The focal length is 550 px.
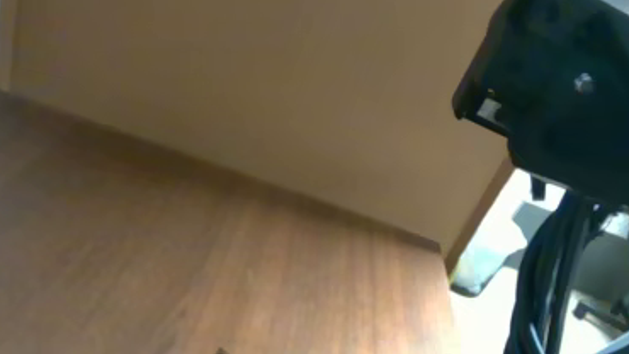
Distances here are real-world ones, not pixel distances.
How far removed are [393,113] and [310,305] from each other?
0.362 m

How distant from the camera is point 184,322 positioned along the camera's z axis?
0.650 metres

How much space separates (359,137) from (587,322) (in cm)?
225.0

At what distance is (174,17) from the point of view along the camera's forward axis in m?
0.907

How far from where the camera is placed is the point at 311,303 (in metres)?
0.752

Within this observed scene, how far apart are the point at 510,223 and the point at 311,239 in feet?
6.177

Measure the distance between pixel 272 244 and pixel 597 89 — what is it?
2.255ft

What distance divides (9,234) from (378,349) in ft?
1.521

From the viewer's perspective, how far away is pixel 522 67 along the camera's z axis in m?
0.215

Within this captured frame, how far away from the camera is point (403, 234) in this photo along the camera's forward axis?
1.007 metres

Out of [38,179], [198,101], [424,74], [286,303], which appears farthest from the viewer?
[198,101]

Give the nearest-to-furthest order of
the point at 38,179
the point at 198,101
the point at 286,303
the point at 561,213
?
the point at 561,213 → the point at 286,303 → the point at 38,179 → the point at 198,101

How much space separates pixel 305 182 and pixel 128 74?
0.335 m

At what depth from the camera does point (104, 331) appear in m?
0.607

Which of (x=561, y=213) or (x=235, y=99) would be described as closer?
(x=561, y=213)

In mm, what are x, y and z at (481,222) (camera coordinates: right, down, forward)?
(304, 81, 971)

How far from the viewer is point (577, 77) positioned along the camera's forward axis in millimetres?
197

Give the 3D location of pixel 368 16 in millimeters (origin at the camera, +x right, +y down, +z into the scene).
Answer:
(85, -248, 868)

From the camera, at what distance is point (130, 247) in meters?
0.734

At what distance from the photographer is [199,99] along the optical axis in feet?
3.135

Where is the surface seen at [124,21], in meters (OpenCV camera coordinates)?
(-0.288, -0.239, 0.918)

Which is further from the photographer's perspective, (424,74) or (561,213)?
(424,74)

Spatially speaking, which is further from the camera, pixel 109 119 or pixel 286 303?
pixel 109 119
